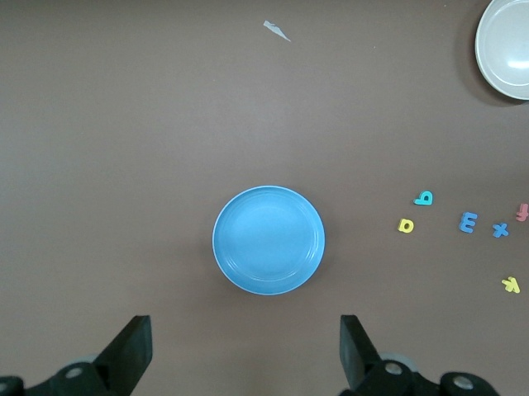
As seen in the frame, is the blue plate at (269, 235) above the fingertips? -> Yes.
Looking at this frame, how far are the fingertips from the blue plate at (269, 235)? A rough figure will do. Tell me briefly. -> Distance from the fingertips to the blue plate: 0.42m.
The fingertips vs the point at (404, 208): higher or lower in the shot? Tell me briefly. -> The fingertips are lower in the shot.
